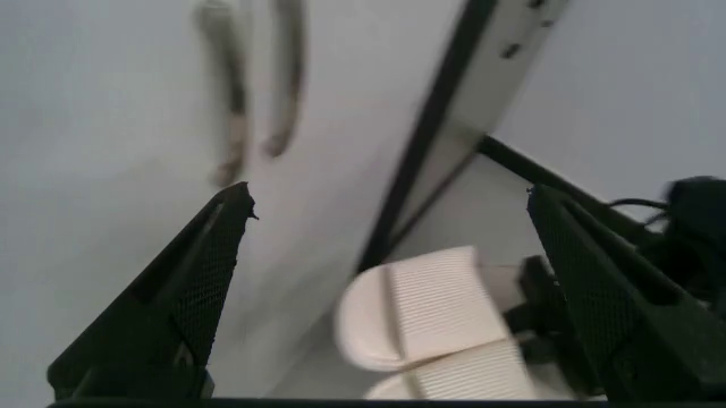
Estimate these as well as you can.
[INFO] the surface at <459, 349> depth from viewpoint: 29.1 cm
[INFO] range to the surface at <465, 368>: 28.3 cm
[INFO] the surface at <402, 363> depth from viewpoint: 29.6 cm
